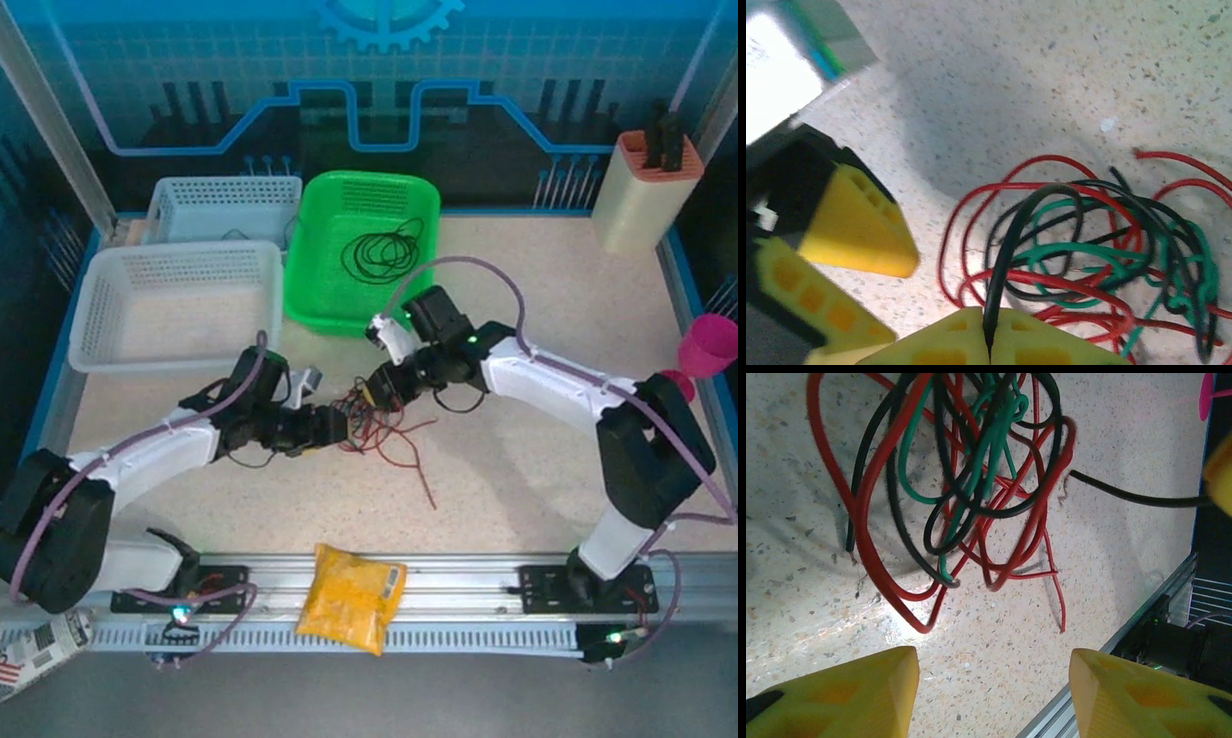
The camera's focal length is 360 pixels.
Operator: What depth does the camera see point 989,80 at?
(A) 383 mm
(B) 154 mm
(C) 243 mm
(D) 604 mm
Robot: (C) 243 mm
Operator: Now find how far point 989,80 is from point 1202,90.
(A) 126 mm
(B) 272 mm
Robot: (A) 126 mm
Operator: Could you estimate how far point 860,261 is from the camera?
(A) 121 mm
(B) 180 mm
Robot: (B) 180 mm
